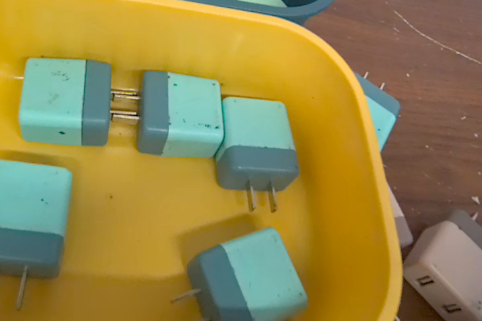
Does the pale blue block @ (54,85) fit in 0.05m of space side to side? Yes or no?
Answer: yes
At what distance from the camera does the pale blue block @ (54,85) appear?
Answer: Its depth is about 24cm.
